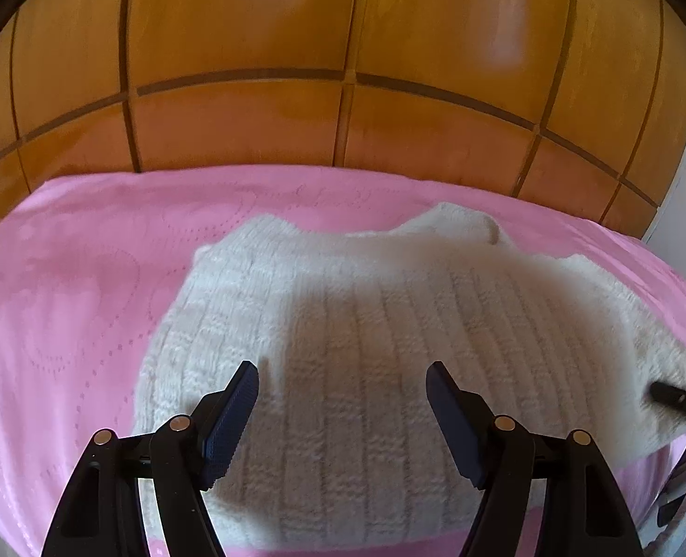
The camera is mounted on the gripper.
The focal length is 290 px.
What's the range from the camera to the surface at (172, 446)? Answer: 64 millimeters from the camera.
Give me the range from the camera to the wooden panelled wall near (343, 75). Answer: The camera is 351 millimeters from the wooden panelled wall near (343, 75).
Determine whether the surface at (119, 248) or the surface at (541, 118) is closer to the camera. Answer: That would be the surface at (119, 248).
